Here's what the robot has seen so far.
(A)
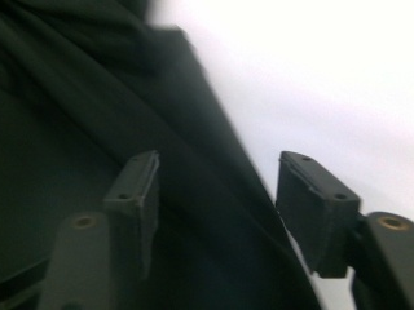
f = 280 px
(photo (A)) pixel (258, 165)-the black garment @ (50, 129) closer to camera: pixel (258, 165)
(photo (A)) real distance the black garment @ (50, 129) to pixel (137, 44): 78 millimetres
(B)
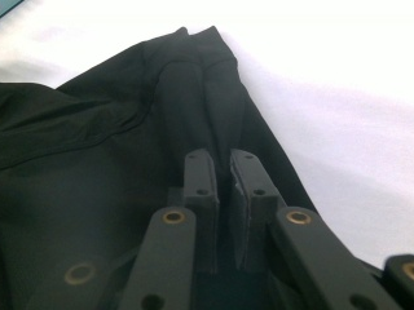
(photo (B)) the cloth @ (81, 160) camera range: 185 millimetres
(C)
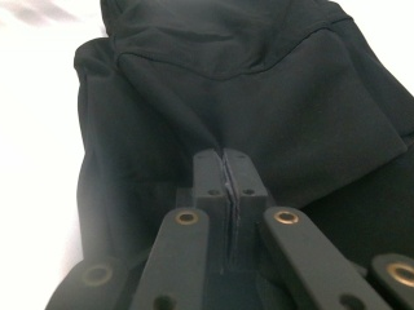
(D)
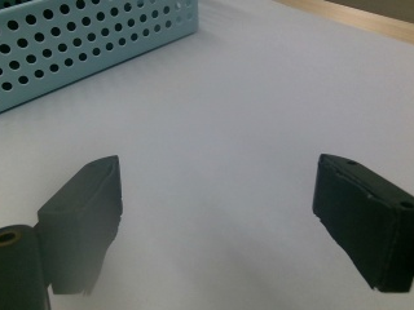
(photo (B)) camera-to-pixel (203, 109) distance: 174 millimetres
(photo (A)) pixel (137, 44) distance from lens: 181 millimetres
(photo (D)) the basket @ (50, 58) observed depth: 257 millimetres
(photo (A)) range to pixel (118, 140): 162 millimetres
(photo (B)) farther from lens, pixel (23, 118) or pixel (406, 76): pixel (23, 118)
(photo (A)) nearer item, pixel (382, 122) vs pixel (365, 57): pixel (382, 122)
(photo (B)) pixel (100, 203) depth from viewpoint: 167 millimetres
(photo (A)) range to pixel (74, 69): 180 millimetres
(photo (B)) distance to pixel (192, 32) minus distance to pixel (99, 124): 47 millimetres
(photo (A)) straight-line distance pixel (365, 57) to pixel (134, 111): 156 millimetres
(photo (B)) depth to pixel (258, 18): 236 millimetres
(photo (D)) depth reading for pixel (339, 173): 87 millimetres
